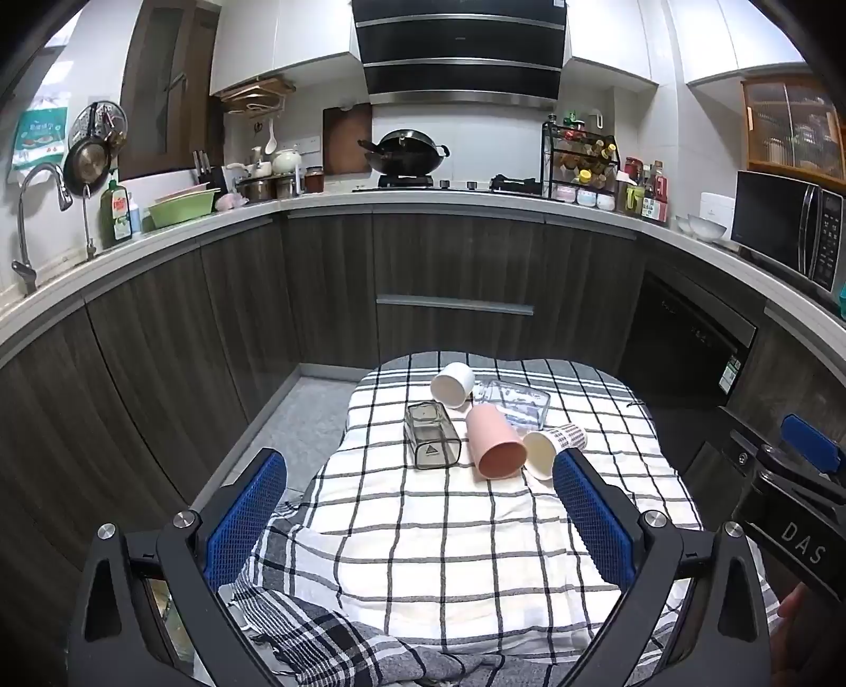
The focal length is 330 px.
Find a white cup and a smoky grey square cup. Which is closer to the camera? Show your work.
White cup: at (452, 384), depth ≈ 56.0 cm
Smoky grey square cup: at (431, 435), depth ≈ 49.2 cm
Comparison: 49.2 < 56.0
Answer: smoky grey square cup
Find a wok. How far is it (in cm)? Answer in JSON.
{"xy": [404, 150], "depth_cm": 105.8}
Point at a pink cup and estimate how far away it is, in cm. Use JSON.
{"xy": [494, 443], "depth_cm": 41.5}
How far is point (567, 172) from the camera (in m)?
1.275
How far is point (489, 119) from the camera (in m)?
1.254
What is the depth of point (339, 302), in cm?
126.5
